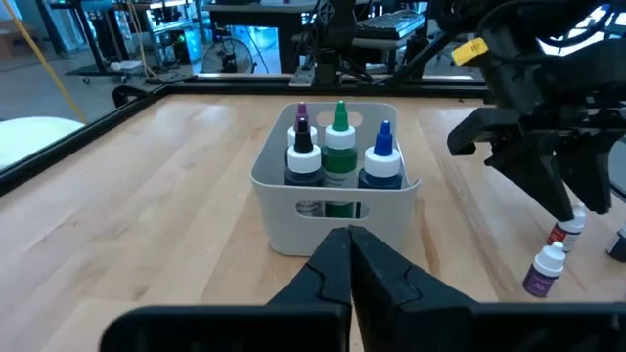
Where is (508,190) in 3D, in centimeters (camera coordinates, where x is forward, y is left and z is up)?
(37.7, -23.1, -1.3)

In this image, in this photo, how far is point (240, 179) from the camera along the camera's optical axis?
41.3 cm

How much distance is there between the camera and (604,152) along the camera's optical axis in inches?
10.29

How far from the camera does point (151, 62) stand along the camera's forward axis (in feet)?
12.74

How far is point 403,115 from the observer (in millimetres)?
594

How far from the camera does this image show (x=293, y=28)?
105.4 cm

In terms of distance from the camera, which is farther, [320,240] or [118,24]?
[118,24]

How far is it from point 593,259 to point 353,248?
12.25 inches

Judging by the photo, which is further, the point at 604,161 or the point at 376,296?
the point at 604,161

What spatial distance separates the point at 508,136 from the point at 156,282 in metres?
0.33

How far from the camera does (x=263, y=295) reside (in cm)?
25.8

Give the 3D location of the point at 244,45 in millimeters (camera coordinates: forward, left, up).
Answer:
(3394, 768, 1442)

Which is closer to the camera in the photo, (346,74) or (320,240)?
(320,240)

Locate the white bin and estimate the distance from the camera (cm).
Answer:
[336,199], 24.5 cm

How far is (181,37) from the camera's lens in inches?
159.49

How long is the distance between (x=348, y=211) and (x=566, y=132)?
19.0 centimetres

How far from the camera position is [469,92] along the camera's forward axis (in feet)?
2.21

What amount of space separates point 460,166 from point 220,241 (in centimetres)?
32.1
